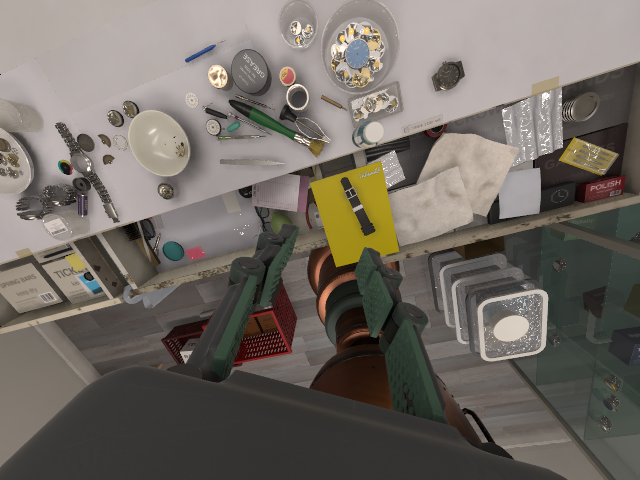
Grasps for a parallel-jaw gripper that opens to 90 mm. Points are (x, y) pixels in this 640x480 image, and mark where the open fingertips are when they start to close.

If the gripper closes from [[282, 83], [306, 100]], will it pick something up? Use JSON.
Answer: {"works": false, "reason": "too_narrow"}

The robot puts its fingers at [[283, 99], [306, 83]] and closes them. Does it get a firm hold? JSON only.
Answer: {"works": true}

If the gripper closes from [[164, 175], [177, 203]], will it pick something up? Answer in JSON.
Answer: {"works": false, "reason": "blocked"}

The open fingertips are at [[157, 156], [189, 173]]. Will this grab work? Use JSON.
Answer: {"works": false, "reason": "misses"}

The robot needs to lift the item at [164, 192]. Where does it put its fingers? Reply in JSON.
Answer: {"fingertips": [[155, 182], [186, 197]]}

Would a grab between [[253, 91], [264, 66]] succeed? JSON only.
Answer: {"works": false, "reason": "too_narrow"}

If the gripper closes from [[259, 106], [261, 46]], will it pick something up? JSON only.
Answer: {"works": true}

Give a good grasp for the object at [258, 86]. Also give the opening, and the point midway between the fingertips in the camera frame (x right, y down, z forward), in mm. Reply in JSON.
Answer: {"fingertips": [[241, 98], [268, 54]], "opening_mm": 80, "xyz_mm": [-109, -270, 384]}

